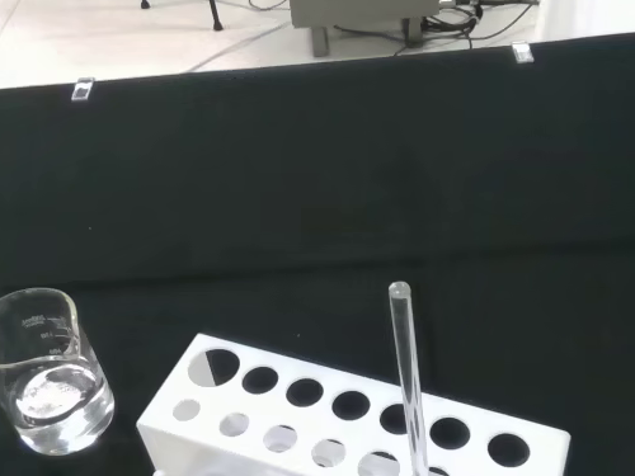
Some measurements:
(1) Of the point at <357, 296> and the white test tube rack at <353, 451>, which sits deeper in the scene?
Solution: point at <357, 296>
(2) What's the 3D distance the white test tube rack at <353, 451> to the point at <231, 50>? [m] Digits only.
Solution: 2.238
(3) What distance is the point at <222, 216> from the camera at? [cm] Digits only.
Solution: 70.8
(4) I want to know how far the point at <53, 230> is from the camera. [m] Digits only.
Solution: 0.714
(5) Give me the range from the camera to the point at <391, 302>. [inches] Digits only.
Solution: 10.8
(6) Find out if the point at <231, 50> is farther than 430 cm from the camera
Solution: no
